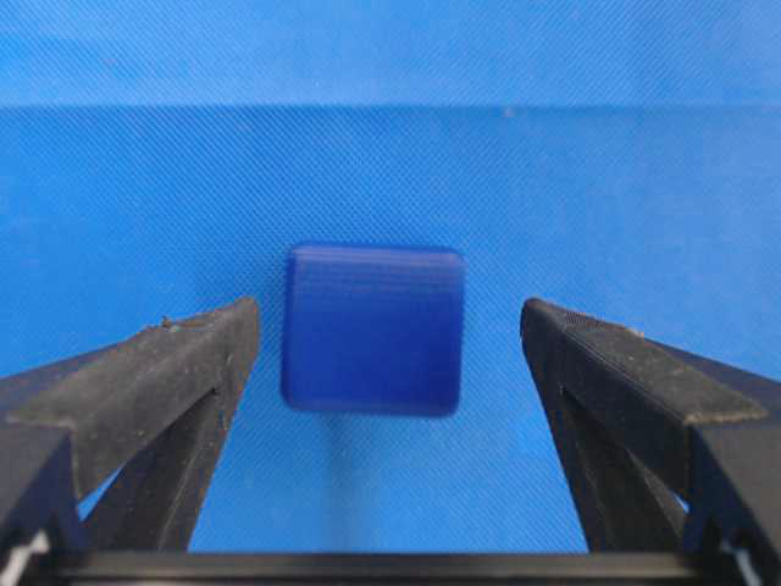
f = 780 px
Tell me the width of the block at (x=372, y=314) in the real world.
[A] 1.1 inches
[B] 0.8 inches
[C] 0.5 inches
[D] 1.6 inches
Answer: D
